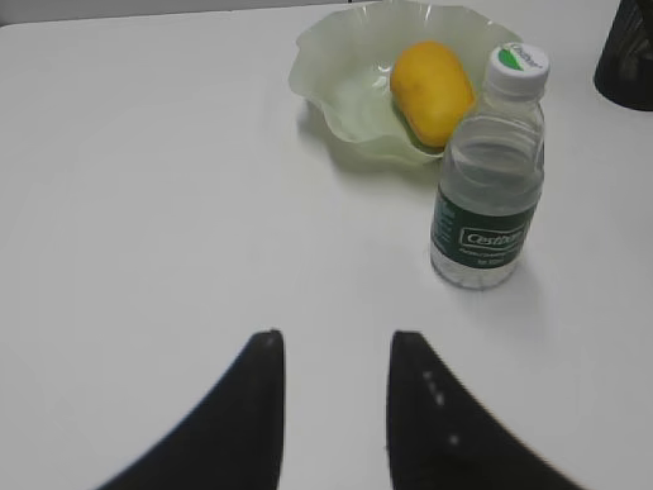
Pixel column 241, row 210 and pixel column 487, row 232: distance? (in centimeters)
19.2 cm
Okay, pixel column 232, row 236 versus pixel column 85, row 124: which one's closer to the camera?
pixel column 232, row 236
Which is at less depth: pixel column 241, row 210 or pixel column 71, row 95?
pixel column 241, row 210
How far is pixel column 160, row 198 from where the picture was taken? (in centimeters)
48.8 cm
Estimate the real-world distance between pixel column 232, row 236 and pixel column 85, row 124. (in centimeters)
19.3 cm
Pixel column 487, row 232 closer than 20 cm to the lens? (yes/no)
no
Depth to pixel column 89, row 434, please. (in centimeters)
36.6 cm
